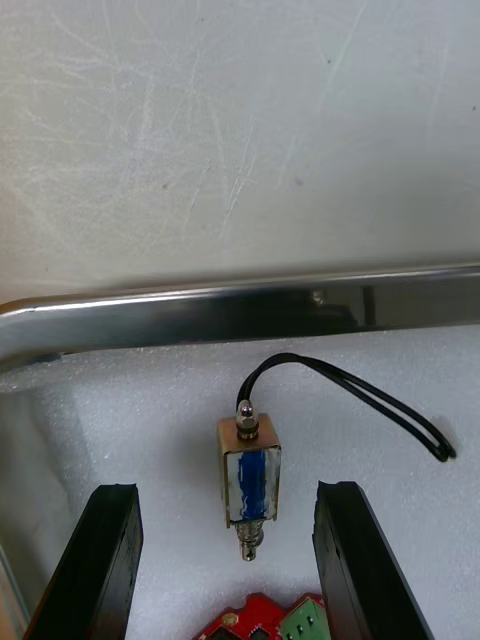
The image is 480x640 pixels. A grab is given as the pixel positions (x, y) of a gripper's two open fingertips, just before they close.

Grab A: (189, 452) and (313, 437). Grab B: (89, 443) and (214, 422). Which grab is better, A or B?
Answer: A

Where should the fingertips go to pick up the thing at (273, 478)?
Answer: [[189, 482], [314, 474]]

